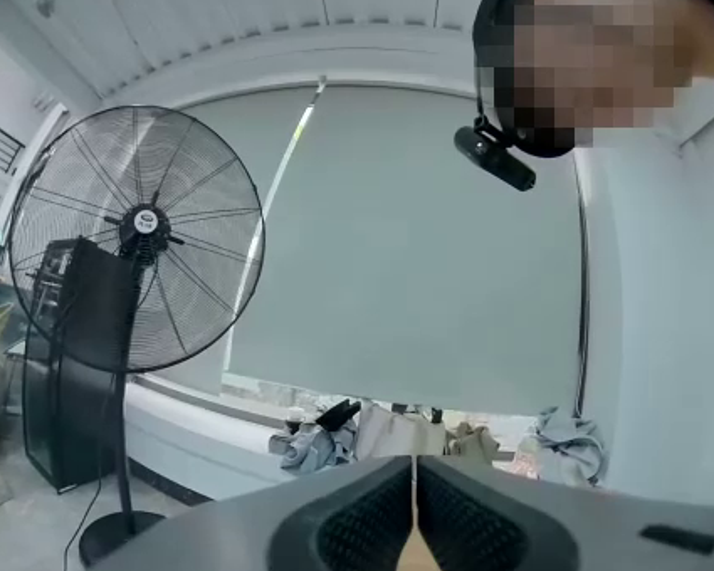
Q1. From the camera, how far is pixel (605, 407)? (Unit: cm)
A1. 70.5cm or so.

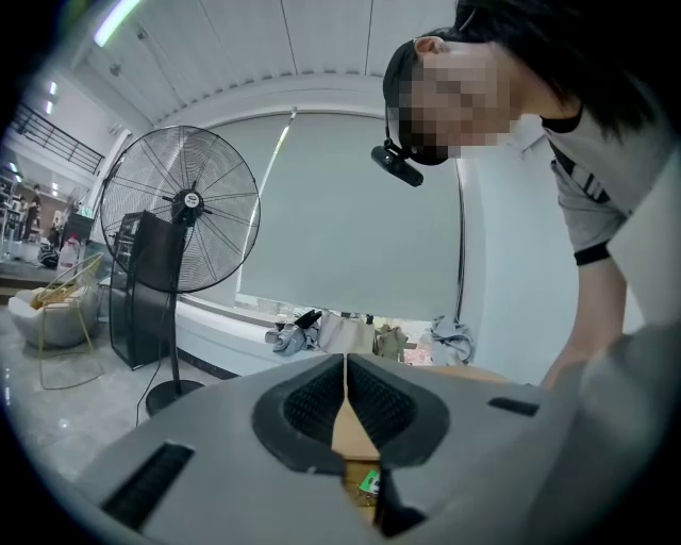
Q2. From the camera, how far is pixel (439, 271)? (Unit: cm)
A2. 117.5cm or so.

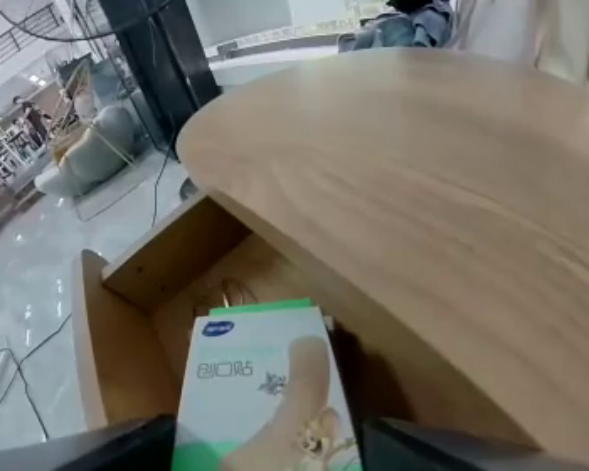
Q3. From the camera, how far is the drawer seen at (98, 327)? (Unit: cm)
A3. 12.3cm or so.

